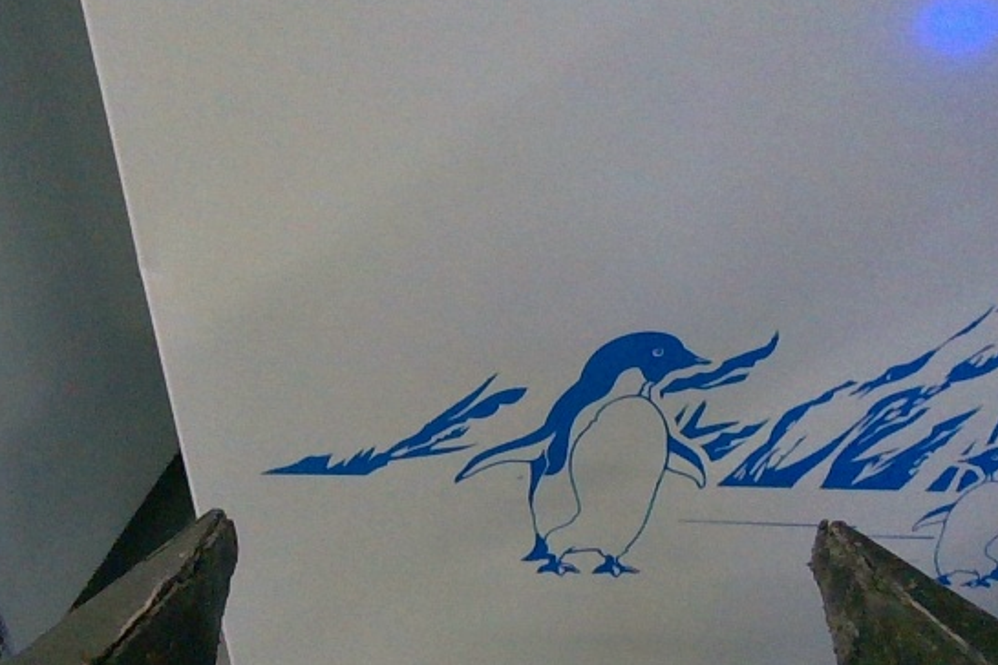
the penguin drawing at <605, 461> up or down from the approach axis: down
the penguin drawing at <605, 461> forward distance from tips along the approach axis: 0.153 metres
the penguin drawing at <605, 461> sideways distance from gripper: 0.049 metres to the right
